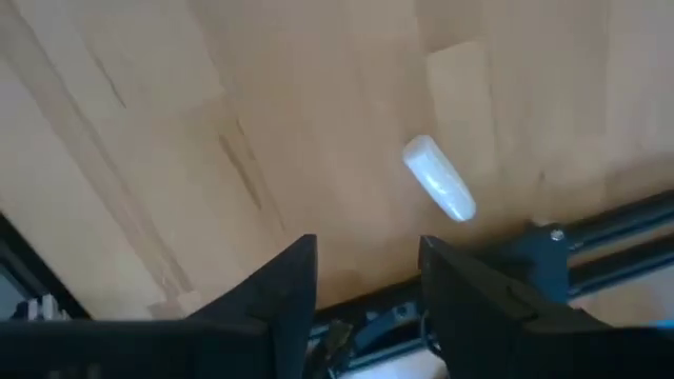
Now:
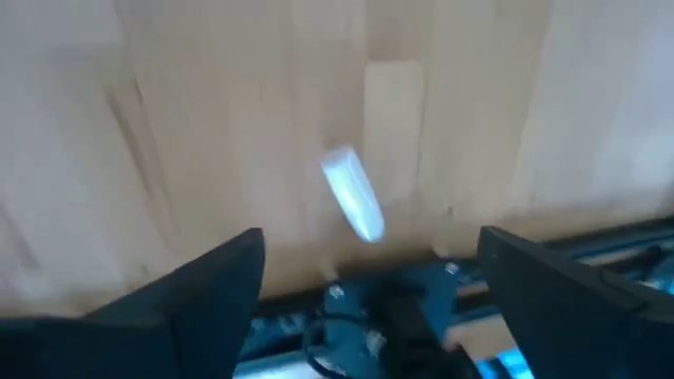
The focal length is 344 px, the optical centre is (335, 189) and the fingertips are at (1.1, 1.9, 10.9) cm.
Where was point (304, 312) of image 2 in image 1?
[415, 300]
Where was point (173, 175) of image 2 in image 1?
[279, 193]
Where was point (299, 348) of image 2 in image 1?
[419, 336]
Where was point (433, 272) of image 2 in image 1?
[537, 242]
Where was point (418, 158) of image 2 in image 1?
[496, 131]
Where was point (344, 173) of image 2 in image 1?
[426, 161]
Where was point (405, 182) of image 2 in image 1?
[489, 158]
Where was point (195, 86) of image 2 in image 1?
[283, 113]
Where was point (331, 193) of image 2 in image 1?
[417, 182]
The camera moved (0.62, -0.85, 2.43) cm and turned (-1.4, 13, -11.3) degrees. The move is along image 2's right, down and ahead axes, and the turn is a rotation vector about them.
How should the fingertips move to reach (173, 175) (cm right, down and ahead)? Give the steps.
Match in image 1: (279, 193)
Lens distortion: small
Corrected for the turn = (279, 193) rotated by (1.4, -13, 11.3) degrees = (196, 165)
Parallax in x = 196 - 173 = 23 px
Pixels from centre = 196 - 335 = -139 px
Depth = (focal length · move right - pixels from centre · move ahead) / parallax = (344 · 0.62 - (-139) · 2.43) / 23 = (213.28 - (-337.77)) / 23 = 551.05 / 23 = 24.0 cm
Right of the camera = (x - centre x) · depth / focal length = (173 - 335) · 24.0 / 344 = -11.3 cm
Down from the camera = (y - centre y) · depth / focal length = (175 - 189) · 24.0 / 344 = -1.0 cm
Offset = (right, down, depth) - fingertips = (-11.3, -1.0, 24.0) - (1.1, 1.9, 10.9) = (-12.4, -2.9, 13.1) cm
Between the fingers? no
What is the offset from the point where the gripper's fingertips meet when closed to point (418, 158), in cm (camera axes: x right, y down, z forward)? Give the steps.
Match in image 1: (496, 131)
Lens distortion: small
Corrected for the turn = (496, 131) rotated by (1.4, -13, 11.3) degrees = (418, 150)
Parallax in y = 150 - 158 = -8 px, too small to triangulate
Estimated depth ≈ 26.9 cm
Right of the camera = (x - centre x) · depth / focal length = (418 - 335) · 26.9 / 344 = 6.5 cm
Down from the camera = (y - centre y) · depth / focal length = (158 - 189) · 26.9 / 344 = -2.4 cm
Offset = (right, down, depth) - fingertips = (6.5, -2.4, 26.9) - (1.1, 1.9, 10.9) = (5.4, -4.3, 16.0) cm
Between the fingers? no
